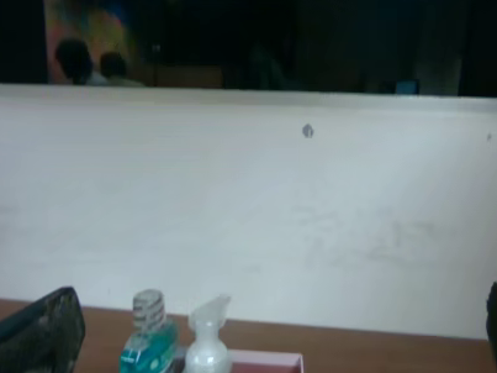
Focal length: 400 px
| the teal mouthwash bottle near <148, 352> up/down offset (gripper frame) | Down by 26.4 centimeters. |
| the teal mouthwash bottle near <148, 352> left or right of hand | Left. |
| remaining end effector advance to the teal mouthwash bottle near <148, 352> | 20.7 centimeters. |
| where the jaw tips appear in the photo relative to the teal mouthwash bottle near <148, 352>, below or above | Above. |
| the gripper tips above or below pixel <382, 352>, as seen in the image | Above. |
